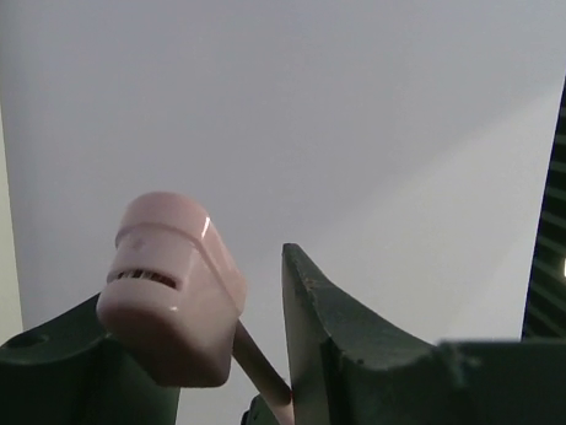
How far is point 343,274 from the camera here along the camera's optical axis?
2.855 ft

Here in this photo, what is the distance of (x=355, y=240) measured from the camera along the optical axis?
33.80 inches

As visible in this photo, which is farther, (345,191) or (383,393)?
(345,191)

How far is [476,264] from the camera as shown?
0.882 metres

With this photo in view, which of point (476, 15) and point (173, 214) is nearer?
point (173, 214)

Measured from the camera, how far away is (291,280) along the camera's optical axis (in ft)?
0.364

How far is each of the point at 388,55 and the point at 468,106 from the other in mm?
160

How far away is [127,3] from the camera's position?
755mm

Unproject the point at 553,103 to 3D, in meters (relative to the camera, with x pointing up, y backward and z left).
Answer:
(0.184, -0.830, -0.454)

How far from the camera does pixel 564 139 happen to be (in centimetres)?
286.1

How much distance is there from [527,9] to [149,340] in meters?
0.897

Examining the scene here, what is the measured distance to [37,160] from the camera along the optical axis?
0.797 m

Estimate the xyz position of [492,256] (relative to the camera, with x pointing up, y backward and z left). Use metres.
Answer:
(-0.077, -0.880, -0.371)

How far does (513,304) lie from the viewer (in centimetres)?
90.3

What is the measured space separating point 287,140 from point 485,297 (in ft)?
1.499

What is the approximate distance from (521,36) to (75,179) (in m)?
0.784

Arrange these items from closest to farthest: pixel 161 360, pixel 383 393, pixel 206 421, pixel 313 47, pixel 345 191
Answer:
1. pixel 383 393
2. pixel 161 360
3. pixel 313 47
4. pixel 345 191
5. pixel 206 421

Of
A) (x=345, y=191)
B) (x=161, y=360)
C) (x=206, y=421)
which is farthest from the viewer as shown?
(x=206, y=421)

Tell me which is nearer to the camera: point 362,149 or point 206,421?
point 362,149

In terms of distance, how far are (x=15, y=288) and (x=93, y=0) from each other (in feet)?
1.624

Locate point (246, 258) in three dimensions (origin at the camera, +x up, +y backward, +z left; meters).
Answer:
(-0.081, -0.854, 0.066)

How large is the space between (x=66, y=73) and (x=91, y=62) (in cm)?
4.6

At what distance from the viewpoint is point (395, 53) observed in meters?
0.796
